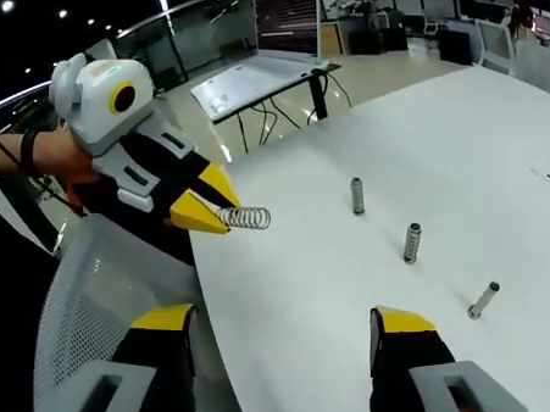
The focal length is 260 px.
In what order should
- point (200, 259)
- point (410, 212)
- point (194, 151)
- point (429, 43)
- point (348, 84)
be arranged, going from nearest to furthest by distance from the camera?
point (194, 151) < point (410, 212) < point (200, 259) < point (348, 84) < point (429, 43)

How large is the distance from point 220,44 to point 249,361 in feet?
20.045

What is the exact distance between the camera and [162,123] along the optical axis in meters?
0.218

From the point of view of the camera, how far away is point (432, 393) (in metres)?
0.043

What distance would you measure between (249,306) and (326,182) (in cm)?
23.6

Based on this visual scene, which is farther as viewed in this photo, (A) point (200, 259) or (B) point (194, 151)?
(A) point (200, 259)

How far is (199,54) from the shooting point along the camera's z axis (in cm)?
491.4

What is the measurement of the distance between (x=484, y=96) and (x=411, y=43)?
4806mm

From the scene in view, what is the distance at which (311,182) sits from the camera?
43.2 cm

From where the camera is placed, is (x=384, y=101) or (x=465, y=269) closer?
(x=465, y=269)

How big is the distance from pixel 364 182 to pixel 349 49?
4.990m

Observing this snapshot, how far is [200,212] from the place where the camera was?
196mm

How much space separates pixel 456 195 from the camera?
1.033 feet

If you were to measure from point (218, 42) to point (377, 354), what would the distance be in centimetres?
618.7

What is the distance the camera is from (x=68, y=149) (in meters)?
0.187

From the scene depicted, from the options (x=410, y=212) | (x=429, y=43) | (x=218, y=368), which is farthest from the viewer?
(x=429, y=43)

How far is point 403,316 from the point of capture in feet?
0.286

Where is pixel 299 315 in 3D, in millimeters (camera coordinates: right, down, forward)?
(26, 120, 266)

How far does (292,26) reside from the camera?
475 millimetres

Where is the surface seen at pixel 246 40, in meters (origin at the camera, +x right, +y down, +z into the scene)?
(-0.645, -3.714, 4.940)

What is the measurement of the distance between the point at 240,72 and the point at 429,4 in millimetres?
5467

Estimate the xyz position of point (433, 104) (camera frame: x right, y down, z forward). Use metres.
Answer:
(0.406, -0.259, 0.534)

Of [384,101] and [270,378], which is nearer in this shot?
[270,378]
